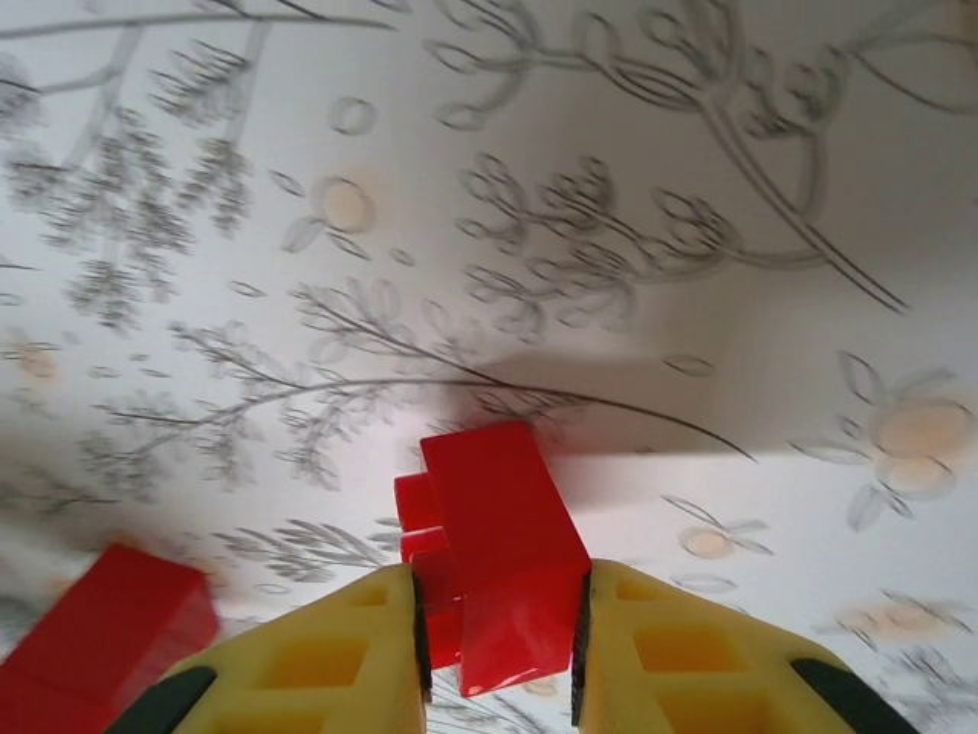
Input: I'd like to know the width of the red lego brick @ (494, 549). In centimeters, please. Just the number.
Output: 2.4
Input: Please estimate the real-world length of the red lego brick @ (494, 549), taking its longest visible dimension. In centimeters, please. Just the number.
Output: 4.2
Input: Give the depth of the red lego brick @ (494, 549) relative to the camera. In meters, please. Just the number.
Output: 0.088
